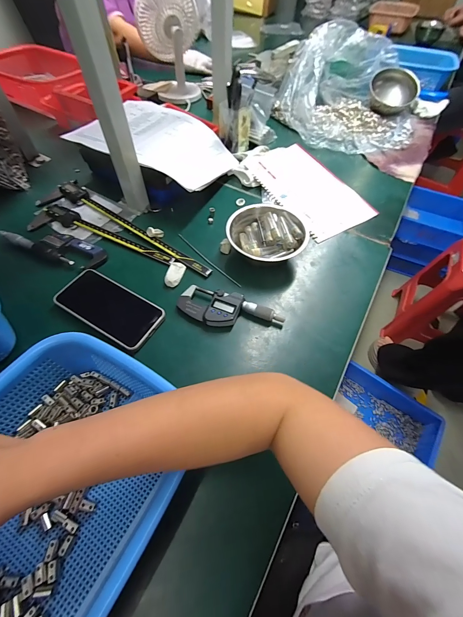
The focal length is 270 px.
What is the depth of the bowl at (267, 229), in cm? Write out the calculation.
Edges: (225, 233), (309, 233)
True size ≈ 13.7 cm
Apparent size = 309 - 225 = 84 px
Depth = focal length × true size / apparent size = 270 × 13.7 / 84 = 44.0 cm
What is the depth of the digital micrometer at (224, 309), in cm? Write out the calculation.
Edges: (177, 301), (285, 321)
True size ≈ 15.7 cm
Apparent size = √((285 - 177)² + (321 - 301)²) = 110 px
Depth = focal length × true size / apparent size = 270 × 15.7 / 110 = 38.5 cm
